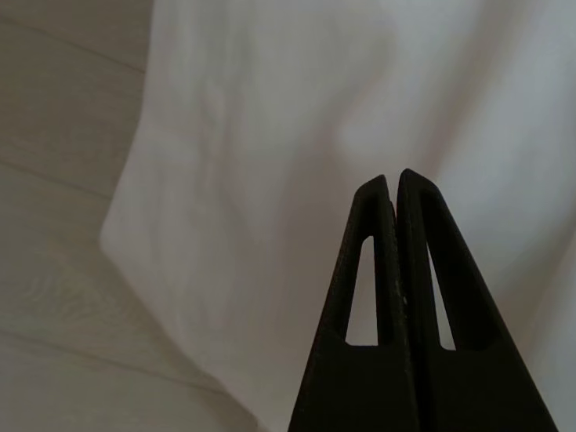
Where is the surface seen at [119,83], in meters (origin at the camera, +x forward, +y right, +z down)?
(0.767, -0.241, -0.192)

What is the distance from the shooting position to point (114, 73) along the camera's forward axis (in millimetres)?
771

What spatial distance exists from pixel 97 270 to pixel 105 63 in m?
0.304

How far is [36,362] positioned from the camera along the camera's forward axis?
649 millimetres

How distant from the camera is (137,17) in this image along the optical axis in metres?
0.806

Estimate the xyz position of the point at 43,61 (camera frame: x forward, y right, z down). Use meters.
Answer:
(0.756, -0.340, -0.217)

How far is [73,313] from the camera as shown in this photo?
67.0 cm

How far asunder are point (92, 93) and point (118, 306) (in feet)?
0.997

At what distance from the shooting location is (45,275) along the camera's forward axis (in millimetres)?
677

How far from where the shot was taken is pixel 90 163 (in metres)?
0.727

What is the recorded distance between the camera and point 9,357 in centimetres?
64.6

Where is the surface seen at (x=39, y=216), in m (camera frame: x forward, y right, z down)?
(0.696, -0.317, 0.000)

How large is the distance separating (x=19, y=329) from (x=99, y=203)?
0.589 ft

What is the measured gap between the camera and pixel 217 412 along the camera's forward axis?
666 millimetres

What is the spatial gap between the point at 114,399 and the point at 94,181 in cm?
28.4

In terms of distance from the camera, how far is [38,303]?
0.666 metres
